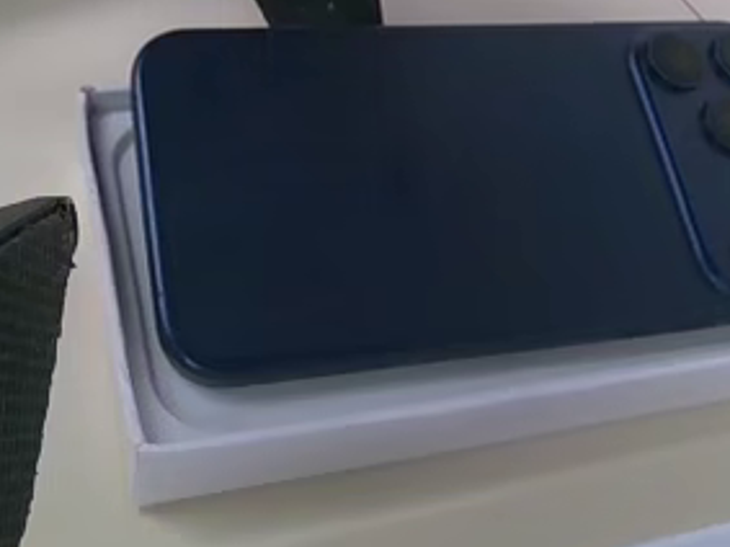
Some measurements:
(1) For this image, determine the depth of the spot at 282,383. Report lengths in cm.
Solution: ~18.9 cm
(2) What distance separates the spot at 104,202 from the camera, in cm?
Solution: ~20.3 cm
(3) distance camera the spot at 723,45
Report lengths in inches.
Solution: ~9.0 in
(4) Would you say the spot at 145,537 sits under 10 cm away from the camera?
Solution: No
